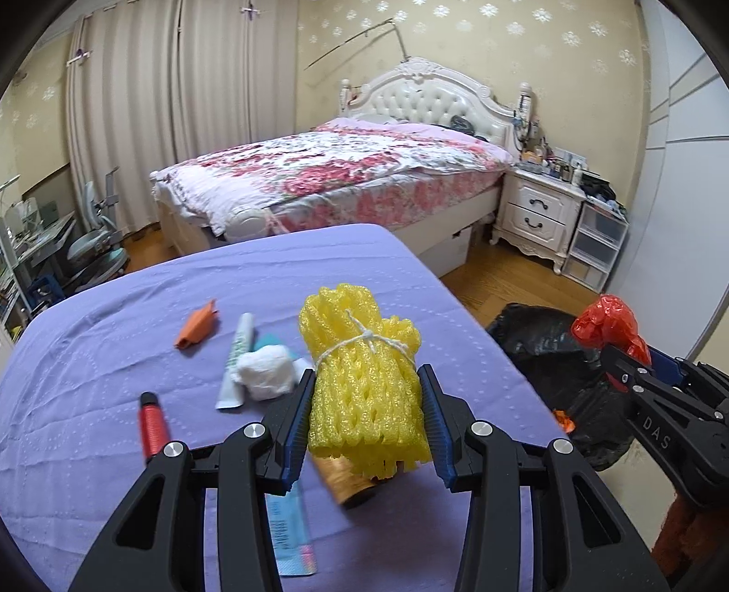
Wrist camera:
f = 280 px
Range to the orange scrap near (198, 324)?
(A) 10.9 cm
(B) 23.6 cm
(C) 16.0 cm
-> B
Depth-wise, how much farther is the bin near (547, 352) than the point at (475, 399)?
(A) 18.0 cm
(B) 9.3 cm
-> A
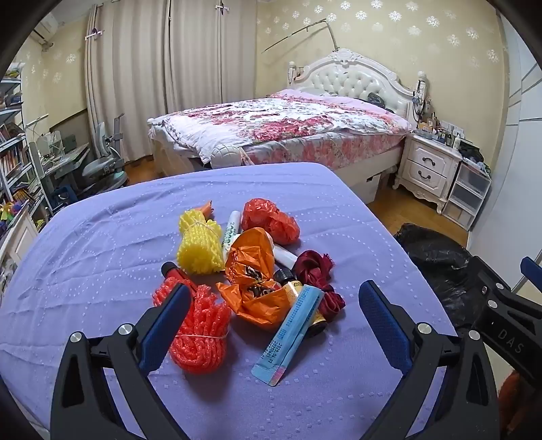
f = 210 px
Range to the purple-covered table near (102, 257)?
(A) 8.2 cm
(B) 13.7 cm
(C) 37.9 cm
(D) 22.8 cm
-> D
Depth-wise, how much farther is the desk chair near (102, 169) than the dark red ribbon near (318, 278)?
(A) 216.1 cm
(B) 131.2 cm
-> B
